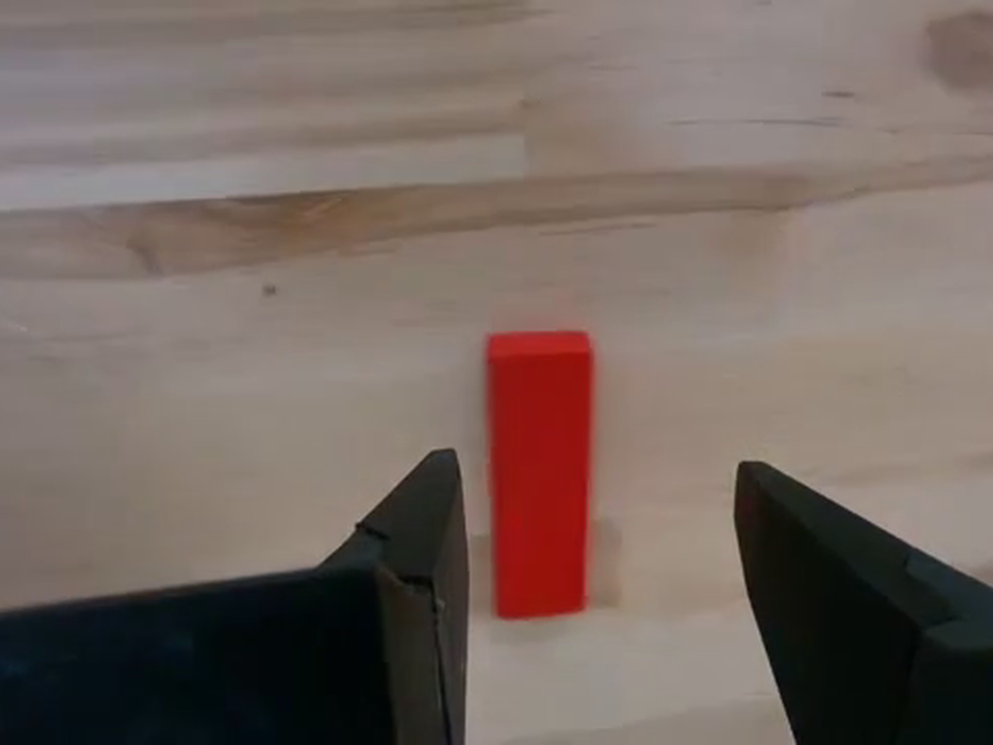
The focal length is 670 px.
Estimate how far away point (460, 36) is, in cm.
13.6
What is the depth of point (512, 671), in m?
0.21
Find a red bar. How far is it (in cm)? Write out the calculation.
Pixel: (540, 363)
Edge pixels: (491, 474), (588, 474)
Span in the image = 588 - 491 = 97 px
Real span ≈ 2.5 cm
Depth = focal length × real span / span in the image = 670 × 2.5 / 97 = 17.3 cm
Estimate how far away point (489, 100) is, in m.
0.14
